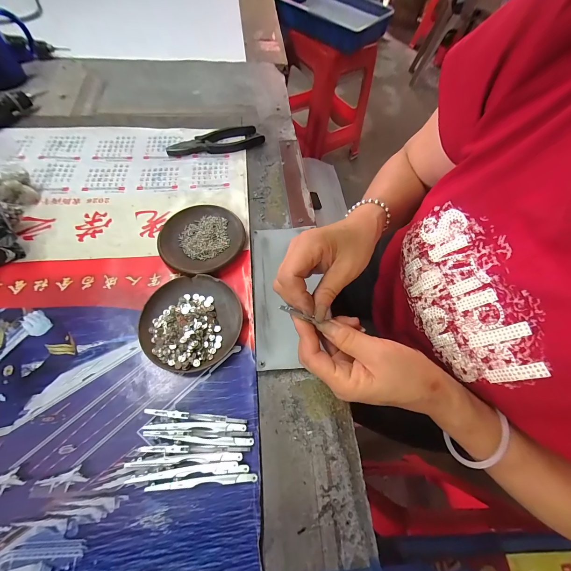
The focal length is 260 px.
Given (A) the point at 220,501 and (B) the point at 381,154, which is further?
(B) the point at 381,154

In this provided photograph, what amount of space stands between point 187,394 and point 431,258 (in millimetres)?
289

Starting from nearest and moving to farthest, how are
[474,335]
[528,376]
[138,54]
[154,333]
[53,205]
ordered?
1. [528,376]
2. [474,335]
3. [154,333]
4. [53,205]
5. [138,54]

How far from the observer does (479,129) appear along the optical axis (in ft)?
0.711

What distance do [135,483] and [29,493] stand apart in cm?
9.5

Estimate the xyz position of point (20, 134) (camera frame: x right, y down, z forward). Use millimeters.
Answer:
(-463, -264, 461)

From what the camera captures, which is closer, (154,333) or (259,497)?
(259,497)

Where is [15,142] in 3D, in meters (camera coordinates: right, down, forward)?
(-0.460, -0.244, 0.449)

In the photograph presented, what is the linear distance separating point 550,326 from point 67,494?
0.421 metres

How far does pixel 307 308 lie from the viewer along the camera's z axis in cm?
22.6

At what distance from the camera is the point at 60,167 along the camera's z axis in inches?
16.93

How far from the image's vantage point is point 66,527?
0.232 meters

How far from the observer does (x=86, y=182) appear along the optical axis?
1.376 ft

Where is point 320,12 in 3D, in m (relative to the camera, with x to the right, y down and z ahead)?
(0.143, -1.106, 1.070)

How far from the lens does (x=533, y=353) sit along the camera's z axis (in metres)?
0.186

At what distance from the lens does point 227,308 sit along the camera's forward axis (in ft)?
1.058

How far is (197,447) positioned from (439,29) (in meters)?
2.443

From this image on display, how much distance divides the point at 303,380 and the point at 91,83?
0.752 m

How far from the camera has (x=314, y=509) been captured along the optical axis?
248 millimetres

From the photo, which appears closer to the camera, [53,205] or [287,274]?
[287,274]

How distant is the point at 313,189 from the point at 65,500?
1.210 m

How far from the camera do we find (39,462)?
0.828 feet

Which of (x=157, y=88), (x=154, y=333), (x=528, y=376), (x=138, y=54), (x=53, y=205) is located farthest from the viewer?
(x=138, y=54)
